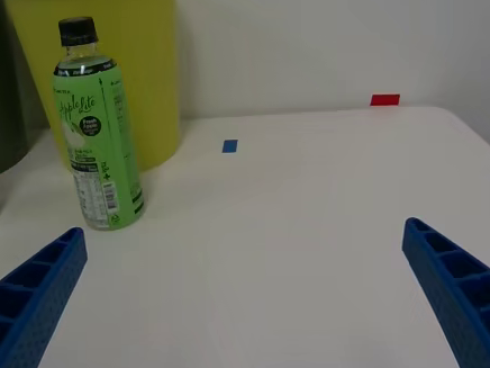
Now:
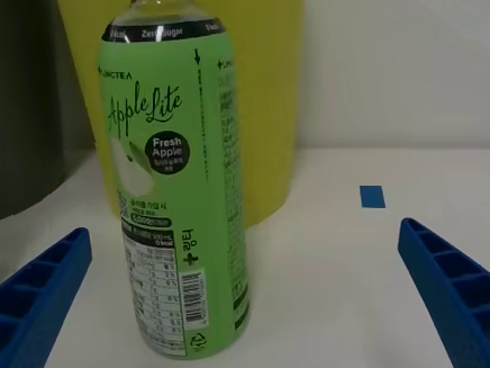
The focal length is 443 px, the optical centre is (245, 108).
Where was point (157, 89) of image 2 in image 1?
[83, 97]
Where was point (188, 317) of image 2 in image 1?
[108, 207]
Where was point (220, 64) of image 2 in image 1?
[112, 83]
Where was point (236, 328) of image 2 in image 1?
[135, 213]
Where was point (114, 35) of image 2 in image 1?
[60, 73]
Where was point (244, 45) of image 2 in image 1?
[135, 62]
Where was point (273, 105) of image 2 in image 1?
[159, 94]
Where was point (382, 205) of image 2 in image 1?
[234, 150]
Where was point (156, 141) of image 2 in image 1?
[84, 121]
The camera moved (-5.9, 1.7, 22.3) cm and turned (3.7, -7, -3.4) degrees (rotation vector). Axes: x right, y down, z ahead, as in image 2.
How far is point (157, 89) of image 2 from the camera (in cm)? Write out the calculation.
Same point in image 1: (83, 97)
Lens distortion: small
Corrected for the turn = (83, 97) rotated by (-3.7, 7, 3.4) degrees = (142, 118)
Shift in y = 118 − 89 = 29 px
Pixels from centre = 118 − 108 = 10 px
Depth = (focal length × move down − pixels from centre × move ahead) / shift = (443 × 1.7 − 10 × 22.3) / 29 = (753.1 − 223) / 29 = 530.1 / 29 = 18.3 cm
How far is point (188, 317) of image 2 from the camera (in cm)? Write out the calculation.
Same point in image 1: (108, 207)
Lens distortion: small
Corrected for the turn = (108, 207) rotated by (-3.7, 7, 3.4) degrees = (157, 227)
Shift in y = 227 − 317 = -90 px
Pixels from centre = 227 − 108 = 119 px
Depth = (focal length × move down − pixels from centre × move ahead) / shift = (443 × 1.7 − 119 × 22.3) / (-90) = (753.1 − 2653.7) / (-90) = -1900.6 / (-90) = 21.1 cm
